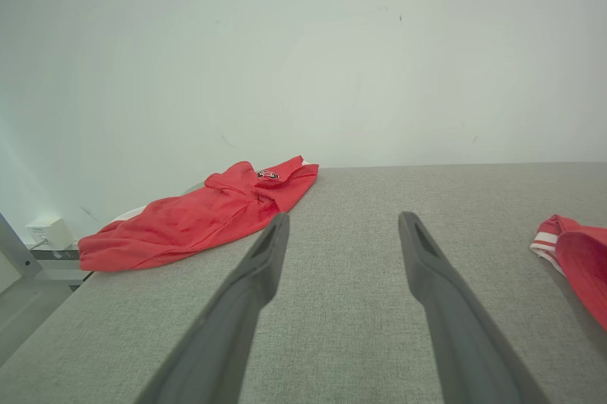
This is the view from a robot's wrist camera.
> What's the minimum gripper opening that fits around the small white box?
Around 3.8 in
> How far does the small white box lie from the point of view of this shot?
Around 28.7 in
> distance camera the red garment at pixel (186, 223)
Around 12.6 in
